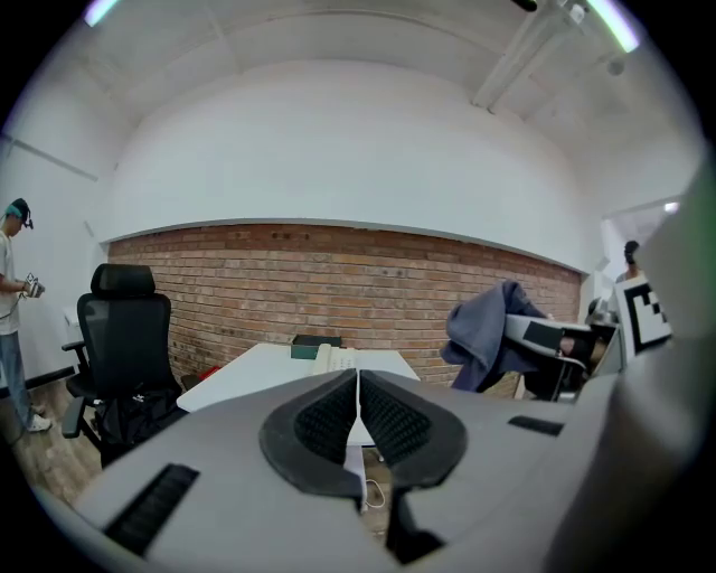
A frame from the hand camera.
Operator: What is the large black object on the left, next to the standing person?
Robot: An office chair.
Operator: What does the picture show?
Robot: A wide-angle view past a gripper of a room with a white table, a black office chair, a brick and white wall, and a person standing at the left.
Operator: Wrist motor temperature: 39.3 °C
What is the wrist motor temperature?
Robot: The wrist motor temperature is 39.3 °C.
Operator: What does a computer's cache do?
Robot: A cache keeps frequently used data close at hand so it can be accessed faster.
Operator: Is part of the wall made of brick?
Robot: Yes, the lower part is.
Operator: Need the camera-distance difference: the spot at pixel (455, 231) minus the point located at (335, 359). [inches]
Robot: 6
